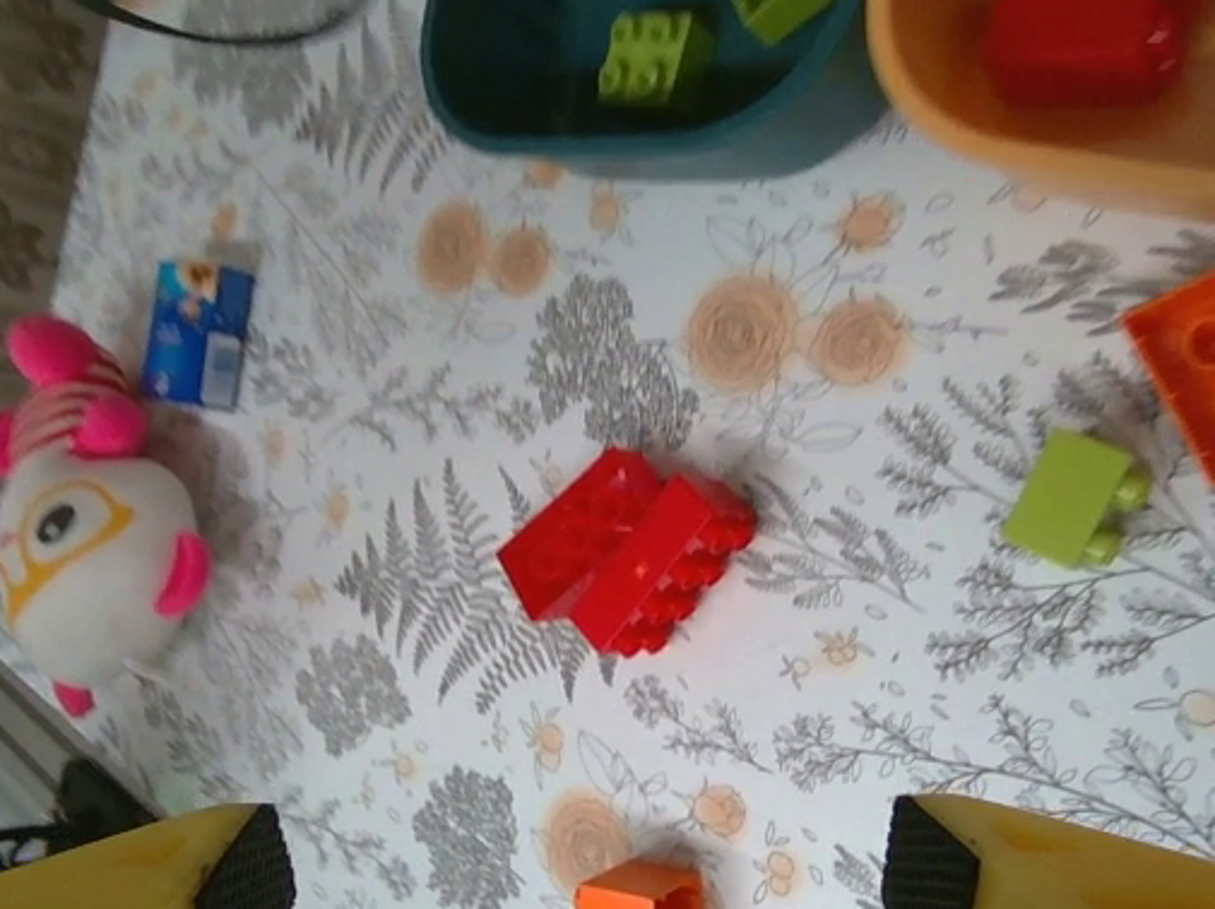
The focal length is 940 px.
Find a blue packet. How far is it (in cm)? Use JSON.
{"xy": [203, 299], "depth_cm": 46.9}
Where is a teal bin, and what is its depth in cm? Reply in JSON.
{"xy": [525, 3], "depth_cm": 36.0}
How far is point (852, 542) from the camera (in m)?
0.295
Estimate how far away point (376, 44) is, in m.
0.446
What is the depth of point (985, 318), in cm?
27.6
